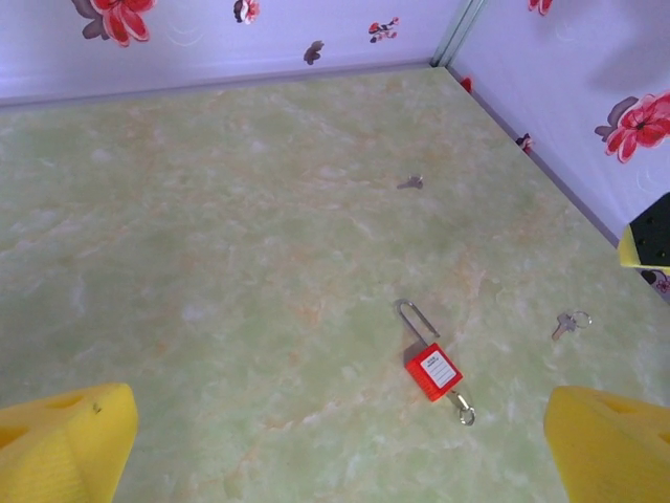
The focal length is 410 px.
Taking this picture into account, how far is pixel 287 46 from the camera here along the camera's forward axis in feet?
2.059

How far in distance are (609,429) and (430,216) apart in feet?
1.666

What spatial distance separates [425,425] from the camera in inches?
15.75

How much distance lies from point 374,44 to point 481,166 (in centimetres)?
28.8

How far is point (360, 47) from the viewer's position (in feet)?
2.332

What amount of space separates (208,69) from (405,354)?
47.3 centimetres

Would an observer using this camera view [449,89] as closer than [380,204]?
No

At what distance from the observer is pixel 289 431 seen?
0.361m

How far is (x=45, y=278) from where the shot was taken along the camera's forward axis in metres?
0.371

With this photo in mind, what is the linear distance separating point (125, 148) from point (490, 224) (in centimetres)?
49.1

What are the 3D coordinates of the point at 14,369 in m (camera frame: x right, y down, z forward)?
(-0.257, 0.095, 0.326)

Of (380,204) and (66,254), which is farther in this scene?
(380,204)

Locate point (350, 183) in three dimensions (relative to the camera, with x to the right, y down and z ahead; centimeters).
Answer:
(2.0, -9.0, 55.4)

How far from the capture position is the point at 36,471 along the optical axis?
63 mm

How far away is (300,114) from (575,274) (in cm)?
46.0

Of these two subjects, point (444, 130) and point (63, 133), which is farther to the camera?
point (444, 130)

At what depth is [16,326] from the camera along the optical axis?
34.3cm

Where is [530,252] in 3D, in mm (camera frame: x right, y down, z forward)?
(280, 1, 587)

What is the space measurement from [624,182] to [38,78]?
0.838 meters

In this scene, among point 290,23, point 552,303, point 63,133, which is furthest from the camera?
point 290,23

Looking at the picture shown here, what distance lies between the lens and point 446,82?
2.575 ft

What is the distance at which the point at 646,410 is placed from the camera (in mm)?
75

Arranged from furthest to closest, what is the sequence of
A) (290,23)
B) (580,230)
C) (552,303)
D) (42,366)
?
(580,230)
(290,23)
(552,303)
(42,366)
